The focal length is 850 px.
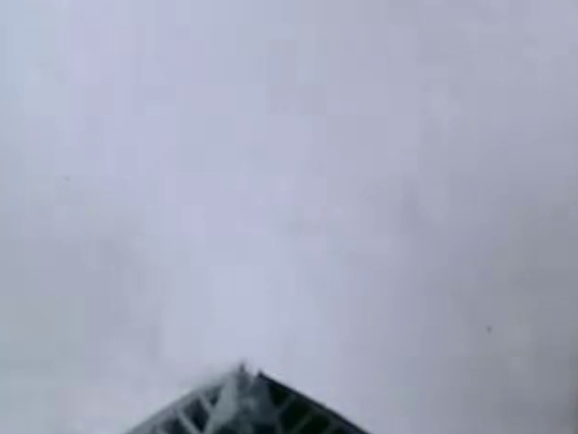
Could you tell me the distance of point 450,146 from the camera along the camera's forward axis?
17.9 centimetres

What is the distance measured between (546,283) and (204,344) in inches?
2.81

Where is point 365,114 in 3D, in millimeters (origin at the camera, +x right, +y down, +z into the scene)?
(16, -22, 181)

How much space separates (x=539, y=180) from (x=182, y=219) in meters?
0.075

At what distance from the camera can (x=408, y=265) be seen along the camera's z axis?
176mm

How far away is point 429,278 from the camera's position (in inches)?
6.91

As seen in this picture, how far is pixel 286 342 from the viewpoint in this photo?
0.176 metres

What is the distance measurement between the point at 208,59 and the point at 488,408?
0.094m

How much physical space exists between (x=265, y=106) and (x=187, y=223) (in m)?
0.030

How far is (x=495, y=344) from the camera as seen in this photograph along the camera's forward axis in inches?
6.80

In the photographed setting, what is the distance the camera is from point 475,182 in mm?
177

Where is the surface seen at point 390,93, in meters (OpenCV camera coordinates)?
(0.021, -0.026, 0.181)

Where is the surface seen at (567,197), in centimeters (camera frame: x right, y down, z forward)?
(5.7, -0.4, 17.5)

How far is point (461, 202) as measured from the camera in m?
0.177

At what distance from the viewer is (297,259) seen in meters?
0.178

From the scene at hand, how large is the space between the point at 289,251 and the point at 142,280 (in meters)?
0.032

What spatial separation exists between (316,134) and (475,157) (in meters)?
0.034

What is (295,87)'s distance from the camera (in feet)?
0.599
